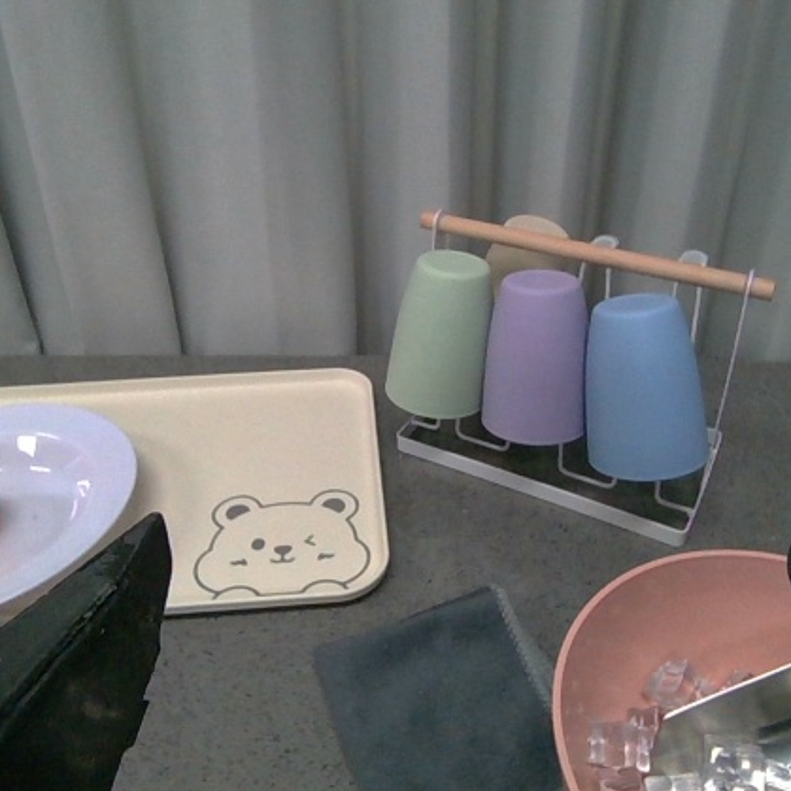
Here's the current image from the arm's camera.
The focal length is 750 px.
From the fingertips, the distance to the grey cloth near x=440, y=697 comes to 34.1 centimeters.
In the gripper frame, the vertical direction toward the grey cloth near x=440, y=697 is down.
